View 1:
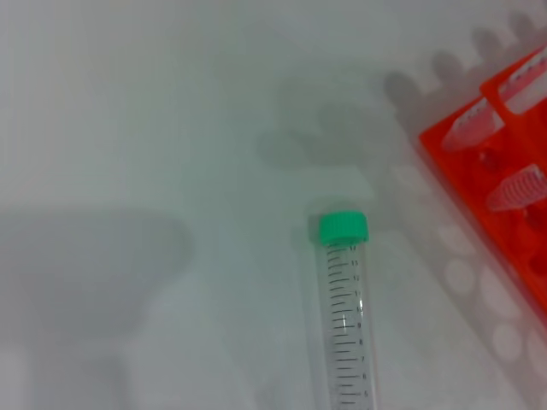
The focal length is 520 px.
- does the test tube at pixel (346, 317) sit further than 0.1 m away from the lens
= Yes
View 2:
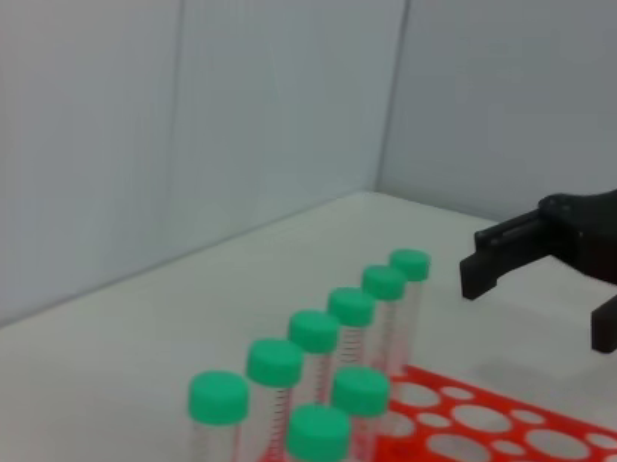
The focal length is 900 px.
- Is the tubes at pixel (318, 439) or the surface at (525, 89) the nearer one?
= tubes at pixel (318, 439)
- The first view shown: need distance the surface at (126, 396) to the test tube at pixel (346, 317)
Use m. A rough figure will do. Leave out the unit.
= 0.09
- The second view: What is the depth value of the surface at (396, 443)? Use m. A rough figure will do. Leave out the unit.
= 0.40
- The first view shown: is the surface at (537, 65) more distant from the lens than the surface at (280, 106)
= No
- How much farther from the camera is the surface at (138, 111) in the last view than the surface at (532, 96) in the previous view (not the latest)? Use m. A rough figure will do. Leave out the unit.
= 0.43
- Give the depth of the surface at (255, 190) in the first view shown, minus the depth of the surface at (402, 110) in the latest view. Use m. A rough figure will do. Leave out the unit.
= -0.77
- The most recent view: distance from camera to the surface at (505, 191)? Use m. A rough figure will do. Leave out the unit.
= 0.96
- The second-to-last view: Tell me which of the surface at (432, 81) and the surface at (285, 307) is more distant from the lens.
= surface at (432, 81)
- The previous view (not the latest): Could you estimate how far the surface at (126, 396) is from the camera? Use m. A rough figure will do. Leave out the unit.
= 0.18
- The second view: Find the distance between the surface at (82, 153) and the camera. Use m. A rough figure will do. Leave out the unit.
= 0.60
